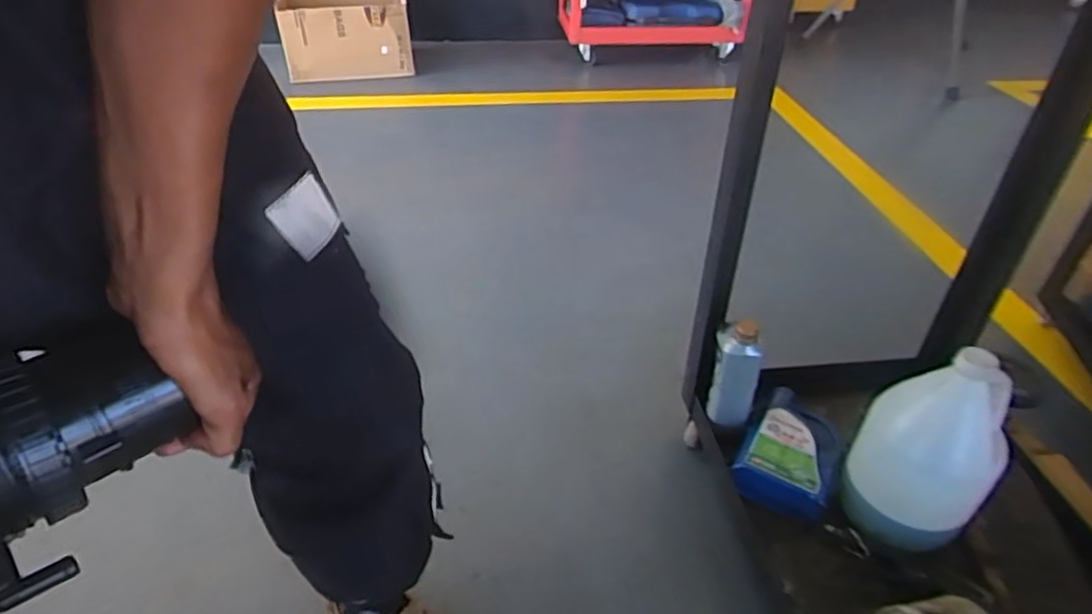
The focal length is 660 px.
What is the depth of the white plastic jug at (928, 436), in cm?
87.9
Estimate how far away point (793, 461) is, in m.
0.99
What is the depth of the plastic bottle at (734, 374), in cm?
99.3
